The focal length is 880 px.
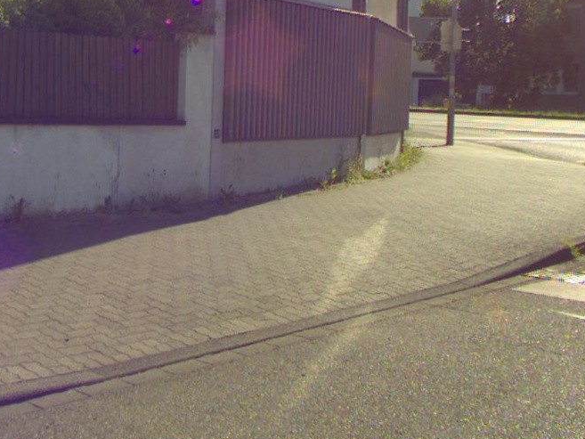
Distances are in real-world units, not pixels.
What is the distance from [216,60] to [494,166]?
7.26 metres

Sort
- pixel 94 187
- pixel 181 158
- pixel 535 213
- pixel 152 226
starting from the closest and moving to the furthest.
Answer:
1. pixel 152 226
2. pixel 94 187
3. pixel 181 158
4. pixel 535 213

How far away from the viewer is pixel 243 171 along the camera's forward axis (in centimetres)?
1103

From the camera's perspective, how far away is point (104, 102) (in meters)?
9.19

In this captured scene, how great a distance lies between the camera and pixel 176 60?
9934mm

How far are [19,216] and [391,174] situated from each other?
6.99 metres

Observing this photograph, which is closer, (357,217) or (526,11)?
(357,217)

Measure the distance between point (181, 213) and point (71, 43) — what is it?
2066 millimetres

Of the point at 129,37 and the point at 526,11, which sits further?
the point at 526,11

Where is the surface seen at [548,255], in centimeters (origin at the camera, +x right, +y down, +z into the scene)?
(225, 27, 906)

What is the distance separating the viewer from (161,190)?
9.82 metres

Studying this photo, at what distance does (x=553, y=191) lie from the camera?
13.3 metres

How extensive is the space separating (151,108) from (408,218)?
2.97 meters

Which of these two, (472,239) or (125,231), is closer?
(125,231)

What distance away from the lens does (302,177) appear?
12126mm

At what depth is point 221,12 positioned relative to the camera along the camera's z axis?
958 centimetres

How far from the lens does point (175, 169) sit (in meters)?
9.97

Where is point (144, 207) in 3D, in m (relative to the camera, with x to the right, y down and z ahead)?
(-1.53, -0.10, 9.36)

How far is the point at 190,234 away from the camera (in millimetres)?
8388

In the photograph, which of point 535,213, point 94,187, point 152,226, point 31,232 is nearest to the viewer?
point 31,232

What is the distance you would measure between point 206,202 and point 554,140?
17.2 meters

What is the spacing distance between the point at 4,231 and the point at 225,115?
137 inches

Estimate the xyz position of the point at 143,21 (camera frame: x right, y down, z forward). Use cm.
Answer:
(-158, -206, 950)
